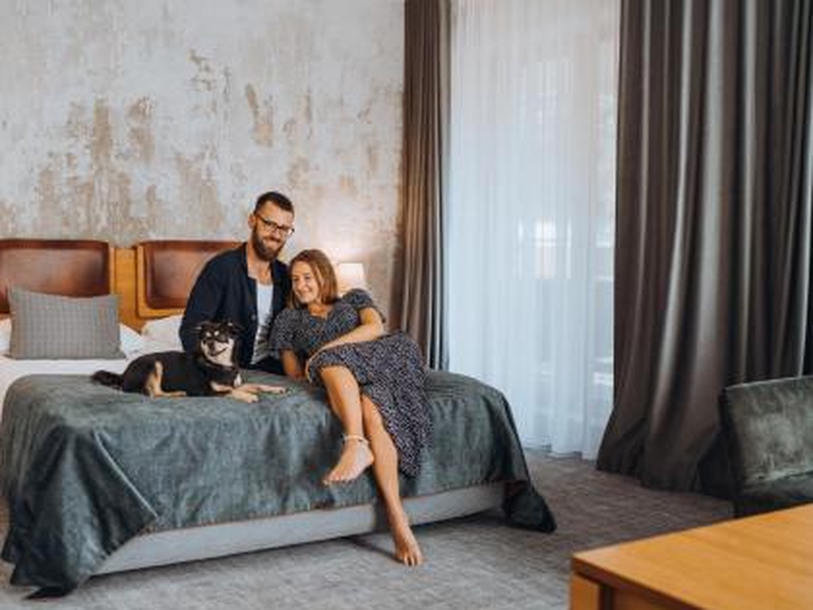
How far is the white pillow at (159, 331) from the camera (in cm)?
484.4
